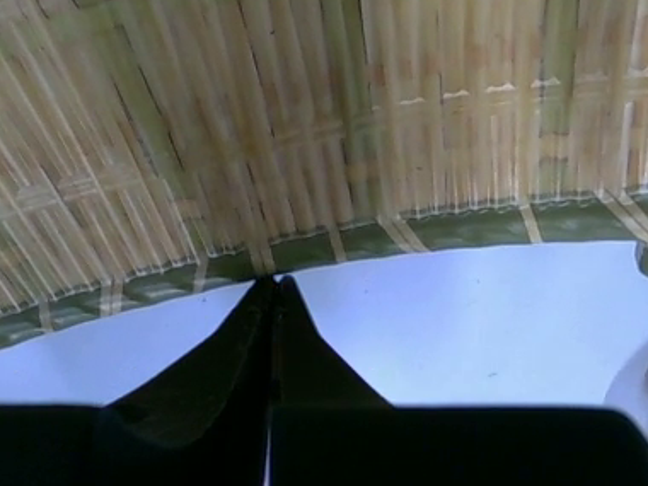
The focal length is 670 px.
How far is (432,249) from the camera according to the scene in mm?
154

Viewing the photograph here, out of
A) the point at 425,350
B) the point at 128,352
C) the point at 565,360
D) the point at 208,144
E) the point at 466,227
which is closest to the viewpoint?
the point at 208,144

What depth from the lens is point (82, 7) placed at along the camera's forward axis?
0.303 feet

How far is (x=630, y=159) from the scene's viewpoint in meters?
0.139

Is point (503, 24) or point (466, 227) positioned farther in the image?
point (466, 227)

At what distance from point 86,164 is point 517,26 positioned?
77 mm

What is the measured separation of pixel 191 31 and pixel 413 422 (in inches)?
3.17

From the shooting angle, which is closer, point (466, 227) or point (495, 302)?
point (466, 227)

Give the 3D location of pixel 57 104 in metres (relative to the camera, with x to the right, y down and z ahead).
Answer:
(-0.043, -0.022, 0.104)

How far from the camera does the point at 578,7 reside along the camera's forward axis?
110 millimetres

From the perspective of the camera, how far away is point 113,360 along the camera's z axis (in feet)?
0.569

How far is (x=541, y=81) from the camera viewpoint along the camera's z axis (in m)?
0.121

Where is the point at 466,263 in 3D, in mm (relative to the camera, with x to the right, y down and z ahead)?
(36, 5, 170)

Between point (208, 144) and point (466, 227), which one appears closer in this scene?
point (208, 144)

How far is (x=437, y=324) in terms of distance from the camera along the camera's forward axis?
19.2 cm

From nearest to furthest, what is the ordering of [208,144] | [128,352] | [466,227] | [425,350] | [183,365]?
[183,365] < [208,144] < [466,227] < [128,352] < [425,350]

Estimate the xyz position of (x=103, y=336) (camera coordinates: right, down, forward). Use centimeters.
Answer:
(-5.4, 2.3, 16.4)

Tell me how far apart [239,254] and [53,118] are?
0.049m

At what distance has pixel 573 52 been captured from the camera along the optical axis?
0.383ft

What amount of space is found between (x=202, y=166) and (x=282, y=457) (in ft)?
0.305

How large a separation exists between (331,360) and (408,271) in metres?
0.075

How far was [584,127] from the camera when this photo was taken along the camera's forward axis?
13.0 centimetres
